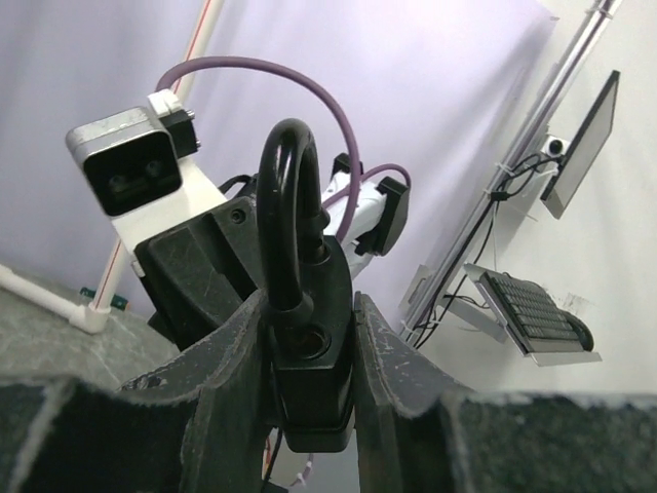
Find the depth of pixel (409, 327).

Around 88.4 centimeters

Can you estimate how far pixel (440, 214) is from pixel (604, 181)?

Around 44.4 centimeters

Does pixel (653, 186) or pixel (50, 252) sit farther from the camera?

Pixel (653, 186)

